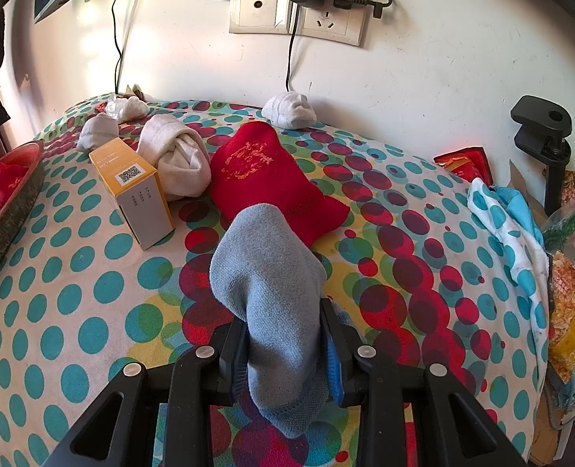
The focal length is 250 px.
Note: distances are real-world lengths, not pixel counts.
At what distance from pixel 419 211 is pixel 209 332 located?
0.197 meters

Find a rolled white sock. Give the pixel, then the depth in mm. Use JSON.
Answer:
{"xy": [176, 157], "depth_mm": 155}

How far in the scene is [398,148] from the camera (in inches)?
11.30

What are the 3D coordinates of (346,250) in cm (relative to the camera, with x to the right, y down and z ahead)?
(4.0, 1.2, 16.3)

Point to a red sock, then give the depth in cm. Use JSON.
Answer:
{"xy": [272, 177], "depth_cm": 14.5}

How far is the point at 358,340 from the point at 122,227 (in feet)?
0.583

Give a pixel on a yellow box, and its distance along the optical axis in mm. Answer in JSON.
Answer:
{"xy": [133, 188], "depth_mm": 116}

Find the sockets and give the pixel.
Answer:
(300,9)

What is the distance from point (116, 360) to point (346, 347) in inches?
4.71

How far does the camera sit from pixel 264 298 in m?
0.089

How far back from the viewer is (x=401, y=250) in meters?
0.168

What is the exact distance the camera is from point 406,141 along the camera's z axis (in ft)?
0.909

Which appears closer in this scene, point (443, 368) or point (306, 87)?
point (443, 368)

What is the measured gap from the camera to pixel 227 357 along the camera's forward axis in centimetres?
7.3

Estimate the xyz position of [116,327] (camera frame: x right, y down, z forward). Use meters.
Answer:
(-0.099, 0.053, 0.109)

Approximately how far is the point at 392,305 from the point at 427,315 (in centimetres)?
2.8

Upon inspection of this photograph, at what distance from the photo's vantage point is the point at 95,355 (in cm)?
9.4

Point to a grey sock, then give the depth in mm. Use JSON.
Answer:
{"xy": [272, 284], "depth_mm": 90}

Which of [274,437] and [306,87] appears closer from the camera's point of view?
[274,437]

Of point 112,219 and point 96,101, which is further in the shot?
point 96,101

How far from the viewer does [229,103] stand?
32.6 cm

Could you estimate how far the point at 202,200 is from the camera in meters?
0.183

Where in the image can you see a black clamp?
(541, 132)
